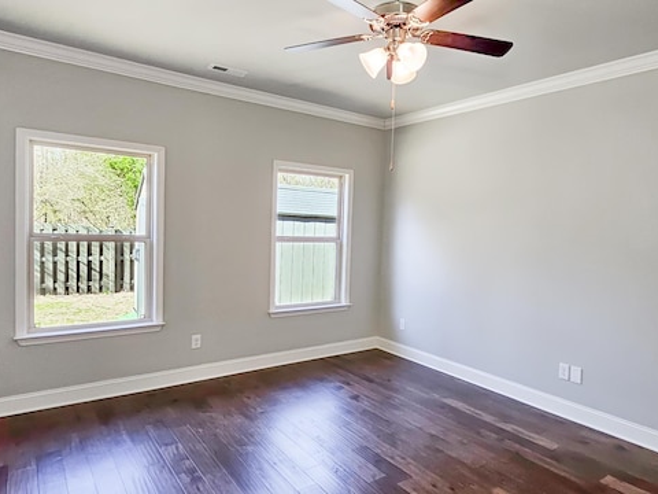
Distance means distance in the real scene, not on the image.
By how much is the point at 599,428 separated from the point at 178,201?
382cm

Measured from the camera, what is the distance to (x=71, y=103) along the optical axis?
352 centimetres

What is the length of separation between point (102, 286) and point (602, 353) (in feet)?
13.0

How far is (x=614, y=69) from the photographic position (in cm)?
306

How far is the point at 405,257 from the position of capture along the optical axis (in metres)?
5.00

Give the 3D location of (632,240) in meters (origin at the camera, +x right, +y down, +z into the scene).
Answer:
(2.16, -0.04, 3.02)

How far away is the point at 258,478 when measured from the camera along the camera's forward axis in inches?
102

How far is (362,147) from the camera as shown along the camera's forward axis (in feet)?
16.7

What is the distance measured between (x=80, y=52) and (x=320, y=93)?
75.6 inches

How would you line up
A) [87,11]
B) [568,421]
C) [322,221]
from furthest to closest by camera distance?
1. [322,221]
2. [568,421]
3. [87,11]

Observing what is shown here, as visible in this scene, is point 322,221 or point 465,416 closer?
point 465,416

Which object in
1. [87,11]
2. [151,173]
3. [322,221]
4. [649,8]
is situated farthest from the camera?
[322,221]

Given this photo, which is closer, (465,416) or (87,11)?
(87,11)

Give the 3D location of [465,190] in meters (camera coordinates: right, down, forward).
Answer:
(1.34, -0.56, 4.28)

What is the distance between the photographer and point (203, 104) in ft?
13.4

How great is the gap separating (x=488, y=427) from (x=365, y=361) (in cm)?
176

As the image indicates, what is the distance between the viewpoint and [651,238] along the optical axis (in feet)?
9.56

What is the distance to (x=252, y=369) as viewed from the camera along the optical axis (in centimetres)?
448

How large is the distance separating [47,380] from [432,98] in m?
3.96

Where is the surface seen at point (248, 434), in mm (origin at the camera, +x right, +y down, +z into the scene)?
(-537, 1273, 3109)

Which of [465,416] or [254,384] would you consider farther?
[254,384]

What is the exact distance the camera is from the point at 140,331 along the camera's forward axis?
3.89 metres

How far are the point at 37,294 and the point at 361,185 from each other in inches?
124
